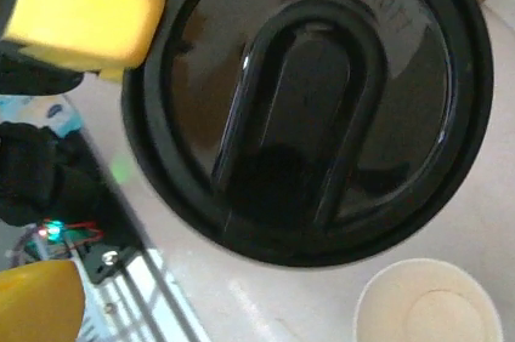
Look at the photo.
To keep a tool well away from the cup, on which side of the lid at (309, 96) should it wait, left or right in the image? Left.
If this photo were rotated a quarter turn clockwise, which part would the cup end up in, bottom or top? Bottom.
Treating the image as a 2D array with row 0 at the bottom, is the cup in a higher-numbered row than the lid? No.
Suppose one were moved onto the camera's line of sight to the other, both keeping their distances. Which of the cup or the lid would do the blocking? The lid.
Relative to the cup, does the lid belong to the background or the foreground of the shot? The foreground.
